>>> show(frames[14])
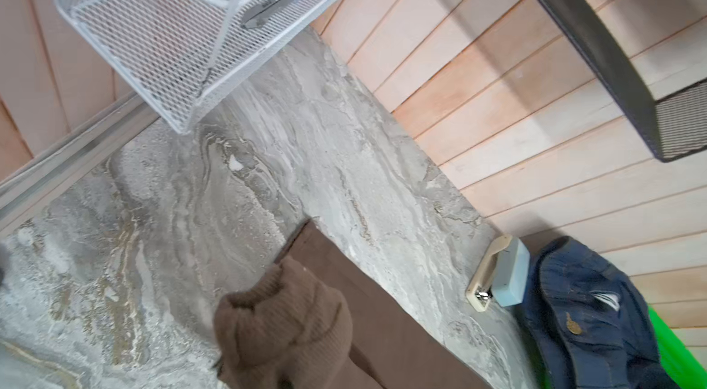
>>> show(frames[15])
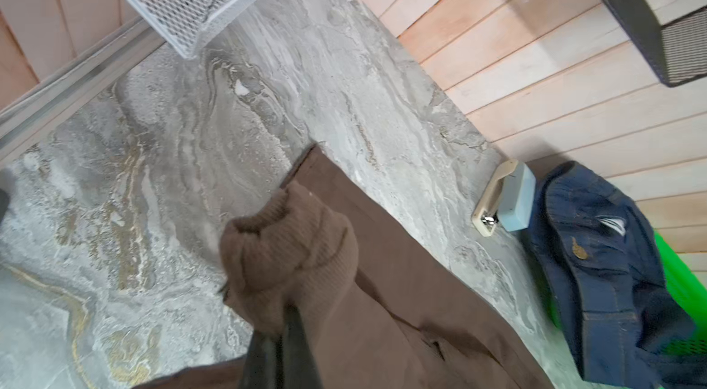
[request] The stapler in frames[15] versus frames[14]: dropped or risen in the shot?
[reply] risen
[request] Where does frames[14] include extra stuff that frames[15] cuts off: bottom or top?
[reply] top
